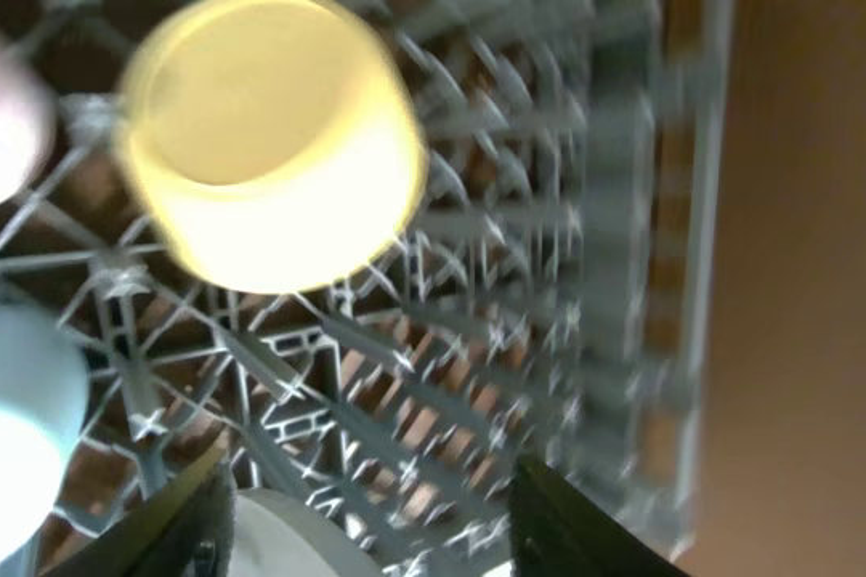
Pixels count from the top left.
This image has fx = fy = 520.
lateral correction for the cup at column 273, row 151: Left
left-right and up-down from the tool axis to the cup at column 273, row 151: Left: 3 cm / up: 4 cm
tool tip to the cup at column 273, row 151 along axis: 10 cm
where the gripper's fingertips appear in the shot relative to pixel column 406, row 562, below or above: Above
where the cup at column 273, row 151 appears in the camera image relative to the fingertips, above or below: Above
